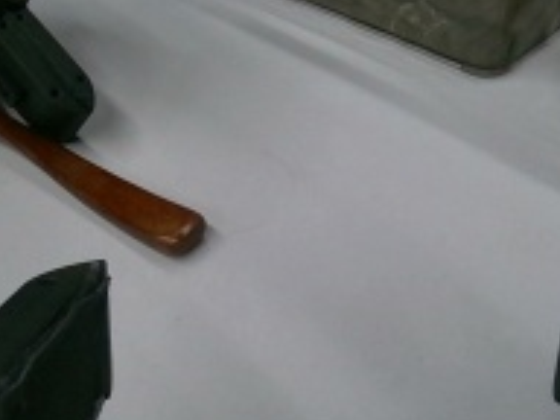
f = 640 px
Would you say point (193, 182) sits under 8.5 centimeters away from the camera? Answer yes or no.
no
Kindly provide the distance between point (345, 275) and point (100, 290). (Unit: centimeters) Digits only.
9.6
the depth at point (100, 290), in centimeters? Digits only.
8.8
